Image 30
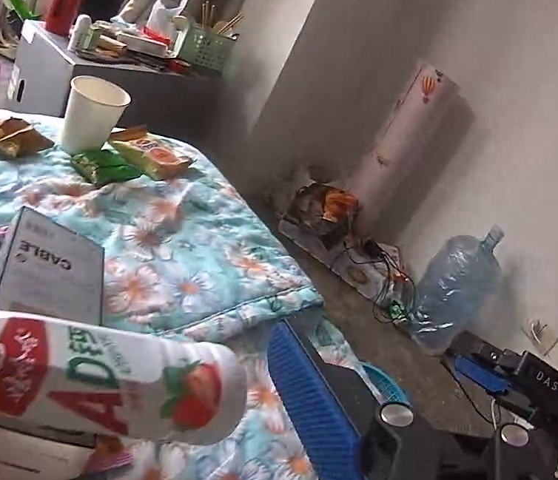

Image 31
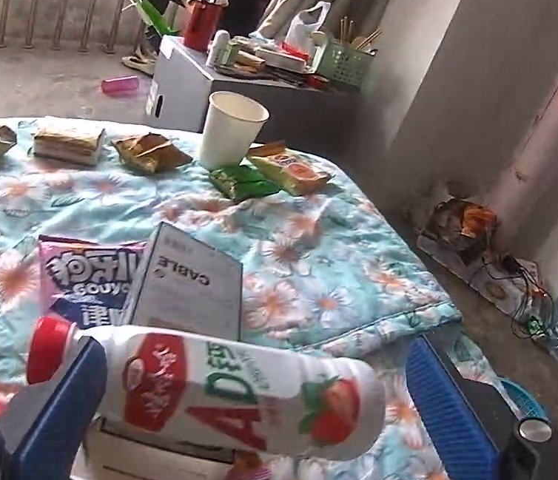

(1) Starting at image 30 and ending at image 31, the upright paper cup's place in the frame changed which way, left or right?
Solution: Right.
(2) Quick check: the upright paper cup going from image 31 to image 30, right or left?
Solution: Left.
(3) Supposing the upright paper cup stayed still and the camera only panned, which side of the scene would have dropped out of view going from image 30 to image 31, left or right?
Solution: Right.
